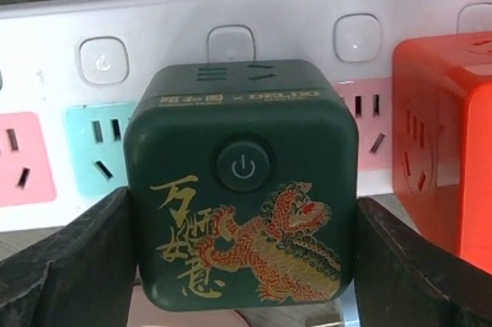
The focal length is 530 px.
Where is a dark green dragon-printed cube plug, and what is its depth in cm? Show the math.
Location: (241, 129)
Endpoints: (130, 190), (356, 179)
Size in the image = √((356 - 130)² + (190 - 179)²) = 226 px
Actual size ≈ 5.4 cm
Distance = focal length · actual size / size in the image = 530 · 5.4 / 226 = 12.7 cm
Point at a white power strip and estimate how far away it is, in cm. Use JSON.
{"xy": [60, 57], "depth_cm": 17.2}
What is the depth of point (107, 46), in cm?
17.2
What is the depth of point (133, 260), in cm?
13.1
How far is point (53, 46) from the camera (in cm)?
17.1
